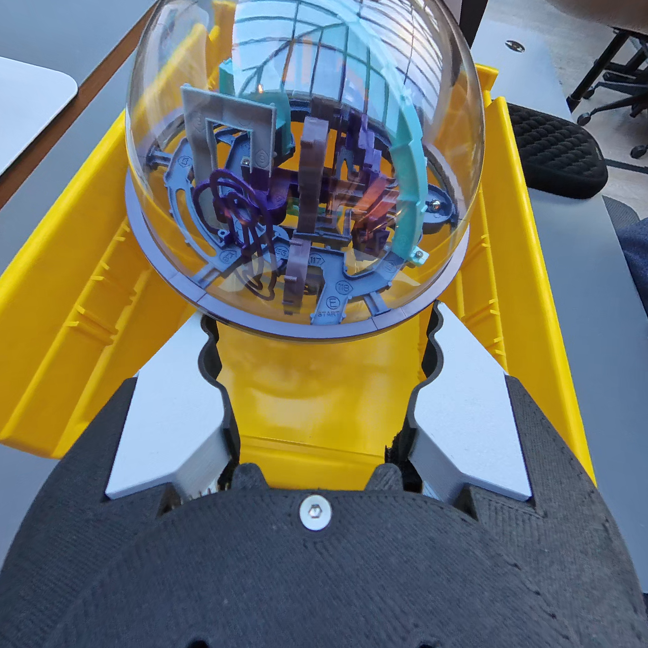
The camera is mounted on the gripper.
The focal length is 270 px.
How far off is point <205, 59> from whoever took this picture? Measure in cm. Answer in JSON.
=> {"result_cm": 8.1}
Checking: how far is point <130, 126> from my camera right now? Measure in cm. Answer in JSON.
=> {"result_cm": 9.2}
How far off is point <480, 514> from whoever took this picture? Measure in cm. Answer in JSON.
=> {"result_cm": 5.3}
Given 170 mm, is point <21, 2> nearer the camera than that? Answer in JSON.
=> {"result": false}
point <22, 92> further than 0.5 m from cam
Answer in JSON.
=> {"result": false}
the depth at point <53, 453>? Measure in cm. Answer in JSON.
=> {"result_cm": 11.7}
